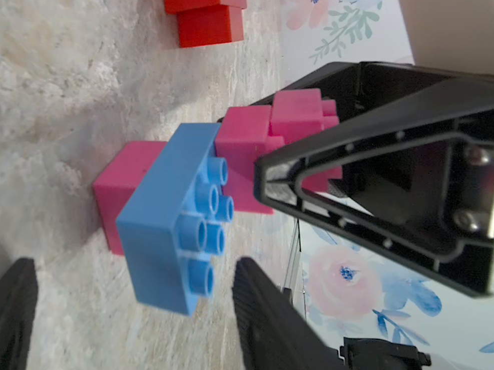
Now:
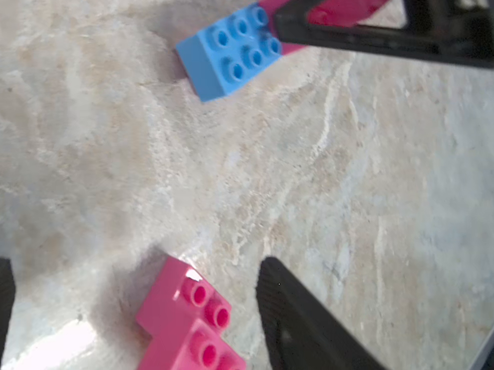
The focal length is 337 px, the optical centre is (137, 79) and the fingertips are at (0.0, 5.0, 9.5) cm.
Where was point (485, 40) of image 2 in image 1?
[473, 266]
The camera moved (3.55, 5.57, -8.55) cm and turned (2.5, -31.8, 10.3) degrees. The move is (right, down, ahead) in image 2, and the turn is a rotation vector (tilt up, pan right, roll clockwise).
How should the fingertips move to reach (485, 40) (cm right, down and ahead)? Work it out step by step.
Match in image 1: (473, 266)
Lens distortion: small
With the camera's turn undone = (473, 266) rotated by (-2.5, 31.8, -10.3) degrees = (1872, 508)
Parallax in x = 1872 - 485 = 1387 px
Pixels from centre = 1872 - 137 = 1735 px
Depth = (focal length × move right - pixels from centre × move ahead) / parallax = (337 × 3.55 - 1735 × (-8.55)) / 1387 = (1196.35 - (-14834.25)) / 1387 = 16030.6 / 1387 = 11.6 cm
Right of the camera = (x - centre x) × depth / focal length = (485 - 137) × 11.6 / 337 = 12.0 cm
Down from the camera = (y - centre y) × depth / focal length = (40 - 79) × 11.6 / 337 = -1.3 cm
Offset = (right, down, depth) - fingertips = (12.0, -1.3, 11.6) - (0.0, 5.0, 9.5) = (12.0, -6.3, 2.1) cm
Between the fingers? no
